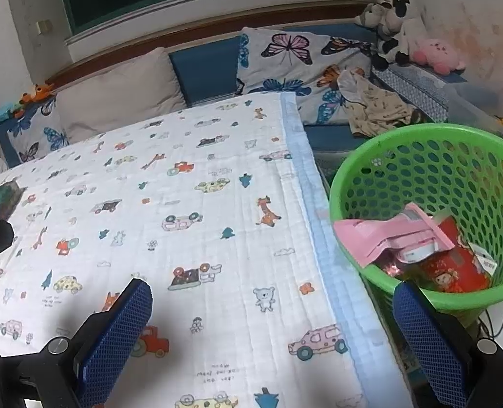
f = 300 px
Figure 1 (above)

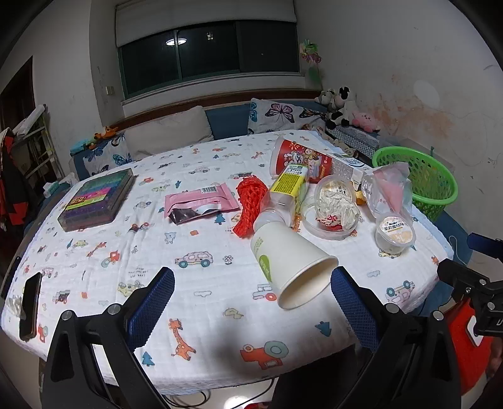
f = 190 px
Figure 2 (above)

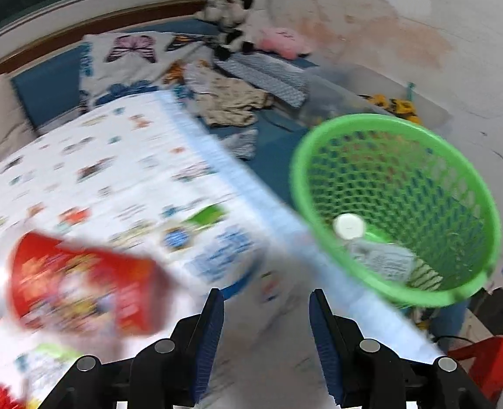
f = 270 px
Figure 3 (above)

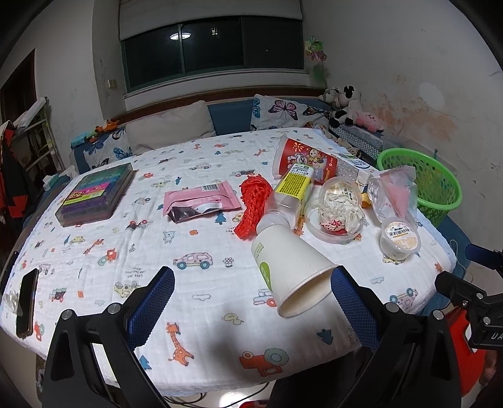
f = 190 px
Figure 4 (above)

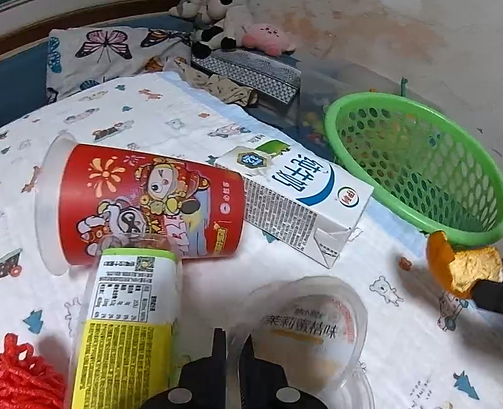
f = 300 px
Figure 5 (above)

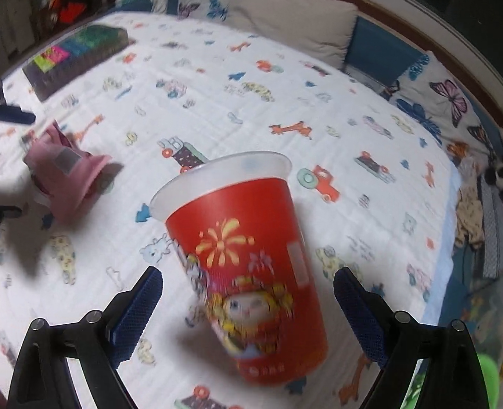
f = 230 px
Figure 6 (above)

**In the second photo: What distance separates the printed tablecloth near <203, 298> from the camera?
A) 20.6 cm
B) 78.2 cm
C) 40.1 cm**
A

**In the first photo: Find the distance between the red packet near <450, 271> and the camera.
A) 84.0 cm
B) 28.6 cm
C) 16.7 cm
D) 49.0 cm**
B

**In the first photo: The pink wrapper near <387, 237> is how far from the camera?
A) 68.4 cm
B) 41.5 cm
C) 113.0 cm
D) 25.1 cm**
D

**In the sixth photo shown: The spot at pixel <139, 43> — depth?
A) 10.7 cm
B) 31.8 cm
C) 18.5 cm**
B

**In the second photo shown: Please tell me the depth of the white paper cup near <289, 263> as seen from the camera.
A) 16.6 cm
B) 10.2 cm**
A

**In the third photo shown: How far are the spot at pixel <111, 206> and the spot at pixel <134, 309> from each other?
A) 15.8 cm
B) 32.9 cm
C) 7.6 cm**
A

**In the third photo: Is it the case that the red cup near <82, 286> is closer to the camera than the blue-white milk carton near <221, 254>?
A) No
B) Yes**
B

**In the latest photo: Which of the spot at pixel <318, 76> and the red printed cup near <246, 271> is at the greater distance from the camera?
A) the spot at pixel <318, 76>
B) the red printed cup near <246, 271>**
A

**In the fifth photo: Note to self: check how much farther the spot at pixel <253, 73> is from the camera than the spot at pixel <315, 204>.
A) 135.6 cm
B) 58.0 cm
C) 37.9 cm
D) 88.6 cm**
D

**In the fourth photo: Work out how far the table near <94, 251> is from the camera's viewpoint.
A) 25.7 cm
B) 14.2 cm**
A

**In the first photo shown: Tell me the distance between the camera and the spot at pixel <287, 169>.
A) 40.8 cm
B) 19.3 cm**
A

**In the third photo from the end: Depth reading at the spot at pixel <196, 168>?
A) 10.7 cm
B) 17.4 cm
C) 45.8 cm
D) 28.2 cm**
C

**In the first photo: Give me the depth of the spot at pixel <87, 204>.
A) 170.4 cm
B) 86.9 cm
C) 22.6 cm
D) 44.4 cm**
D

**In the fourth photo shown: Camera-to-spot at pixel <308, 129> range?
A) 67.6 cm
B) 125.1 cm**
A

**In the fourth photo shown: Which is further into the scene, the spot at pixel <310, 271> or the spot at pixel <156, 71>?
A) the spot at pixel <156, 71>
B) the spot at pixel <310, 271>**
A

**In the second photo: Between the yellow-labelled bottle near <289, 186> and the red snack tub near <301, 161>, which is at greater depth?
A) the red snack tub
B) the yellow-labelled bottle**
A

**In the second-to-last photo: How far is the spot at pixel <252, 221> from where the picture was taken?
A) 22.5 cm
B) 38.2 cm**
A

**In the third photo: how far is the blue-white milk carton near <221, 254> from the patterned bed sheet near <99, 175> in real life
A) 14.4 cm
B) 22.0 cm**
B

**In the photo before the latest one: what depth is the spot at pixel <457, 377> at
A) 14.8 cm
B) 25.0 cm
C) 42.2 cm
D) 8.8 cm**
A

